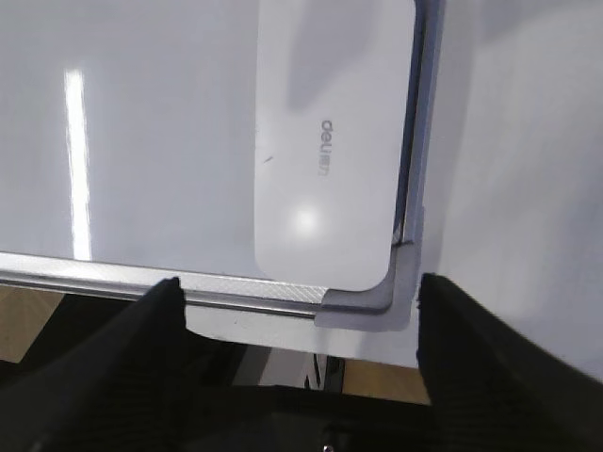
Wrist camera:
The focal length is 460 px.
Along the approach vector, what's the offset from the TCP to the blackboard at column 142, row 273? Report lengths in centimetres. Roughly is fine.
About 12 centimetres.
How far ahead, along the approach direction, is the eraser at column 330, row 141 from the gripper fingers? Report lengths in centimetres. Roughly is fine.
About 9 centimetres, forward only.
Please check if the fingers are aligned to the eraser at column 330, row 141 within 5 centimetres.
yes
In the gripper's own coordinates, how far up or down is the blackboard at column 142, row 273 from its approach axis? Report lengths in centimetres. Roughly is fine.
Go 6 centimetres down.
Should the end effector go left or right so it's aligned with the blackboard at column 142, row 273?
Left!
